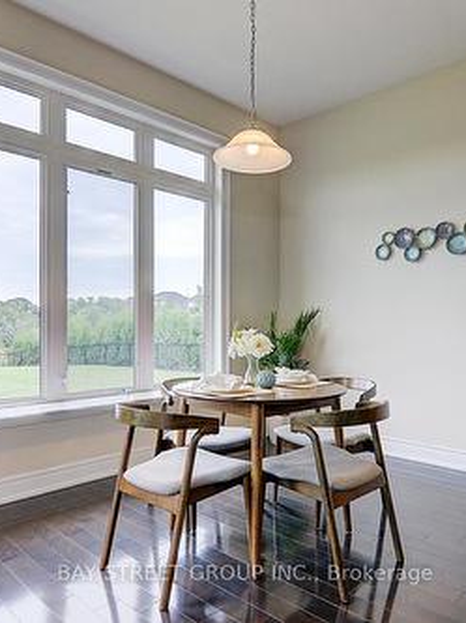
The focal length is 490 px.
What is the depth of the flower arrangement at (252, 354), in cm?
256.6
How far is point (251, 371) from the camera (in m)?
2.766
